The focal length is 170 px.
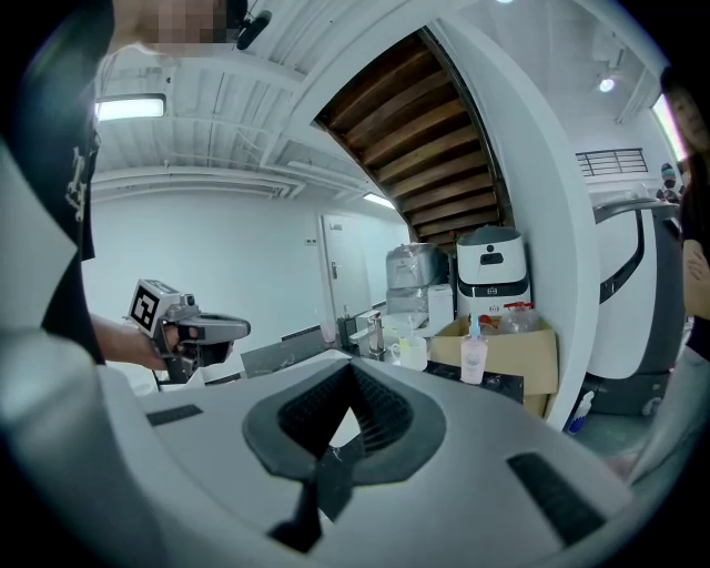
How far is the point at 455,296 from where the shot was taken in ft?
4.30

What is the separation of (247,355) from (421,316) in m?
1.22

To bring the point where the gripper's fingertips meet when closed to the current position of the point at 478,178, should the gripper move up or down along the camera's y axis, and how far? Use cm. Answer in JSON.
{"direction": "up", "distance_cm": 113.6}

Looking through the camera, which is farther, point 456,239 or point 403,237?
point 403,237

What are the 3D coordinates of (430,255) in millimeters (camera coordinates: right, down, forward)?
(737, -225, 1493)

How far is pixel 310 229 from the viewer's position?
269.7 cm

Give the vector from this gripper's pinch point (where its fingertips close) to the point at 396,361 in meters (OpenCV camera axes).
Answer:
(0.161, 0.238, 0.443)

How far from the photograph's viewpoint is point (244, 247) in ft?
6.49

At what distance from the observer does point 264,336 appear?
6.776 feet

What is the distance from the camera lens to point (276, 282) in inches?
88.87

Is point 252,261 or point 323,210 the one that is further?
point 323,210

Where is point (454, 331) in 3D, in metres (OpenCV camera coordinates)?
(0.641, 0.329, 0.942)

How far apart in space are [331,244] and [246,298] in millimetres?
1668

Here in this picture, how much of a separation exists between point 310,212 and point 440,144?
217.4 centimetres

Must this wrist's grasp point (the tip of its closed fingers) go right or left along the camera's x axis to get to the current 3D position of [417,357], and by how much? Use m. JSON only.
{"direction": "right", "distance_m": 0.202}

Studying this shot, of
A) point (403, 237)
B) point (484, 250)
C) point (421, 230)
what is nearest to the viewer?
point (484, 250)

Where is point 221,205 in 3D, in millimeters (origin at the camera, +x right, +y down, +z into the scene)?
(-1740, -972, 1763)

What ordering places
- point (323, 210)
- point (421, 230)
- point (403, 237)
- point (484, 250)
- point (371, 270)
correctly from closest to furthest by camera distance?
1. point (484, 250)
2. point (421, 230)
3. point (323, 210)
4. point (371, 270)
5. point (403, 237)

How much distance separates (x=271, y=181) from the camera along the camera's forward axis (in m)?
1.89

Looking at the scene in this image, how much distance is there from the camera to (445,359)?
2.189 ft

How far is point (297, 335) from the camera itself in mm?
2396

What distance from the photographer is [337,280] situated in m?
3.01

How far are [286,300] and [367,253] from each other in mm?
2010

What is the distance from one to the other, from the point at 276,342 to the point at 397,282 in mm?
1836

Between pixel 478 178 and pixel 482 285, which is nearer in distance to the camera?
pixel 482 285

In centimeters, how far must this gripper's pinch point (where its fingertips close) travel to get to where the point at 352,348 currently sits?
65.1

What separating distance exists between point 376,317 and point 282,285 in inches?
79.72
